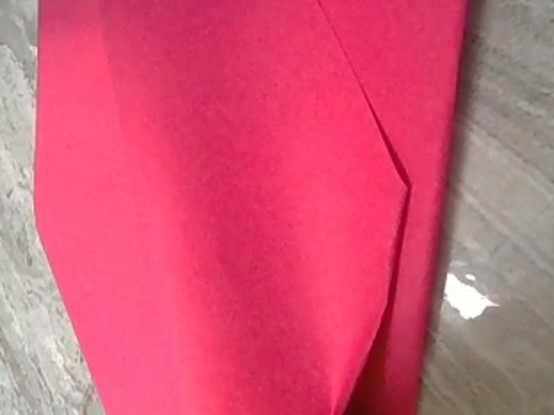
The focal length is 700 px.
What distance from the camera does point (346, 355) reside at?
0.297 feet

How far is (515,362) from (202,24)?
0.06m

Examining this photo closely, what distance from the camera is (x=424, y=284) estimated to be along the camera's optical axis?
8.2 cm

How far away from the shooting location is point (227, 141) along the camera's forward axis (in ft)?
0.32

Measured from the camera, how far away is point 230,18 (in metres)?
0.09

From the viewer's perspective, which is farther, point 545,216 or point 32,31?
point 32,31

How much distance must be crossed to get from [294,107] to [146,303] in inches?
2.03

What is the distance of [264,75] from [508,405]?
51mm

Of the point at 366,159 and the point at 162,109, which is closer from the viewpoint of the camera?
the point at 366,159

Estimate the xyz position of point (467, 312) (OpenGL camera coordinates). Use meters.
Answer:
(0.022, -0.012, -0.080)

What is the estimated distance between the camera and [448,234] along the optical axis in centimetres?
8.0

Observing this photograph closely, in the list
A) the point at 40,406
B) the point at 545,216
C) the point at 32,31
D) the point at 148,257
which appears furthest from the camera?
the point at 40,406

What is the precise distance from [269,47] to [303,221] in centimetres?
2.3

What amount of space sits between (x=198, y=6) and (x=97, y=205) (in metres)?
0.05

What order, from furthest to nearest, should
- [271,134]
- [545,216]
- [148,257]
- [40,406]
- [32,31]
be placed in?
[40,406] > [32,31] > [148,257] > [271,134] > [545,216]

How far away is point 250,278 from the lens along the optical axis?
0.10m

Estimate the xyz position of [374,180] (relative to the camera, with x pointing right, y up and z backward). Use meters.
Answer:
(0.012, 0.003, -0.083)

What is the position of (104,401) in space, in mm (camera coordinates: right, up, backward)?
(-33, -38, -139)

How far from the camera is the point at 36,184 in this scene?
146 mm

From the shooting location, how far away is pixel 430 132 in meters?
0.08

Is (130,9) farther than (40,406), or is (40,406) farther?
(40,406)

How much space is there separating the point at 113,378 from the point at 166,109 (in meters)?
0.06

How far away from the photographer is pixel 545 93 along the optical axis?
7.0 cm
